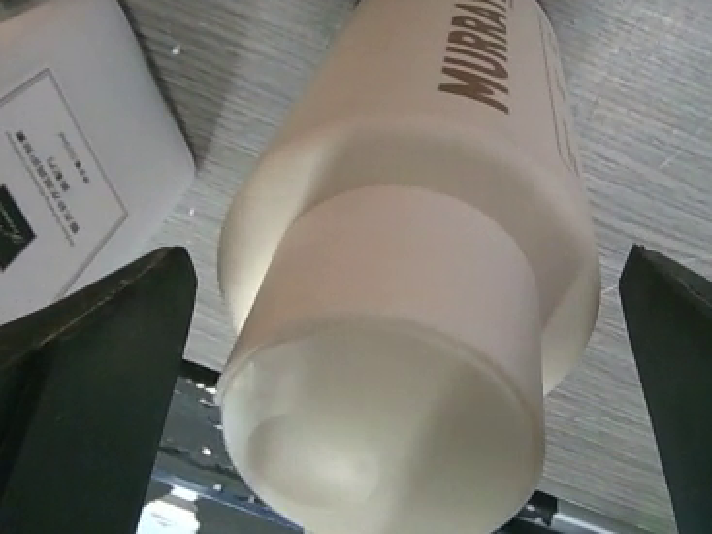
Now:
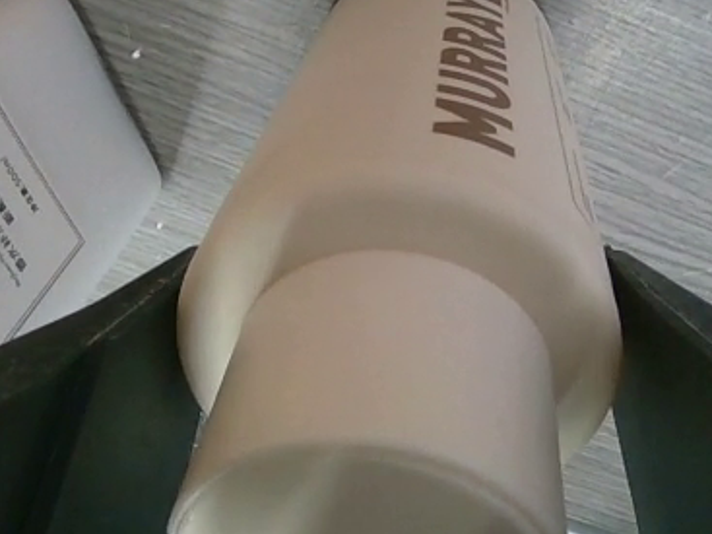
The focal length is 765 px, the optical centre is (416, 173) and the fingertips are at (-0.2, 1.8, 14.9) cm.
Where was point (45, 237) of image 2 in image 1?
[95, 207]
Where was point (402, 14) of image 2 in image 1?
[415, 6]
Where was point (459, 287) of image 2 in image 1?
[458, 216]
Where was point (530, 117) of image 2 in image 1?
[525, 86]
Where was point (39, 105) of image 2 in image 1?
[91, 91]
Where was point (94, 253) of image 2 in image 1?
[134, 227]
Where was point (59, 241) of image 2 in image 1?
[106, 211]
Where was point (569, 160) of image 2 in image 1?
[558, 123]
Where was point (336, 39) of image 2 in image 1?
[356, 28]
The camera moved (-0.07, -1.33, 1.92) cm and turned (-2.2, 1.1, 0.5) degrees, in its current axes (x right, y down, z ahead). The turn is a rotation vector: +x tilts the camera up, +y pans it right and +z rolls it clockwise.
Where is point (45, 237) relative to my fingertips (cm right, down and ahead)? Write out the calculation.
In image 1: (95, 207)
Lens distortion: small
With the camera's turn undone = (95, 207) rotated by (2.2, -1.1, -0.5) degrees = (78, 181)
Disparity in y = 181 - 237 = -56 px
Pixels from centre = 181 - 173 = 8 px
Depth = (focal length * move down - pixels from centre * move ahead) / disparity = (765 * (-1.33) - 8 * 1.92) / (-56) = (-1017.45 - 15.36) / (-56) = -1032.81 / (-56) = 18.4 cm
Right of the camera = (x - centre x) * depth / focal length = (45 - 416) * 18.4 / 765 = -8.9 cm
Down from the camera = (y - centre y) * depth / focal length = (237 - 173) * 18.4 / 765 = 1.5 cm
From the fingertips = (right, down, depth) - fingertips = (-8.9, 1.5, 18.4) - (-0.2, 1.8, 14.9) = (-8.7, -0.3, 3.5) cm
Between the fingers? no
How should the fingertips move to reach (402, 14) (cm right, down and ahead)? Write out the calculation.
In image 1: (415, 6)
Lens distortion: small
With the camera's turn undone = (415, 6) rotated by (2.2, -1.1, -0.5) degrees = (399, -25)
Disparity in y = -25 - 14 = -39 px
Pixels from centre = -25 - 173 = -198 px
Depth = (focal length * move down - pixels from centre * move ahead) / disparity = (765 * (-1.33) - (-198) * 1.92) / (-39) = (-1017.45 - (-380.16)) / (-39) = -637.29 / (-39) = 16.3 cm
Right of the camera = (x - centre x) * depth / focal length = (402 - 416) * 16.3 / 765 = -0.3 cm
Down from the camera = (y - centre y) * depth / focal length = (14 - 173) * 16.3 / 765 = -3.4 cm
From the fingertips = (right, down, depth) - fingertips = (-0.3, -3.4, 16.3) - (-0.2, 1.8, 14.9) = (-0.1, -5.2, 1.4) cm
Between the fingers? no
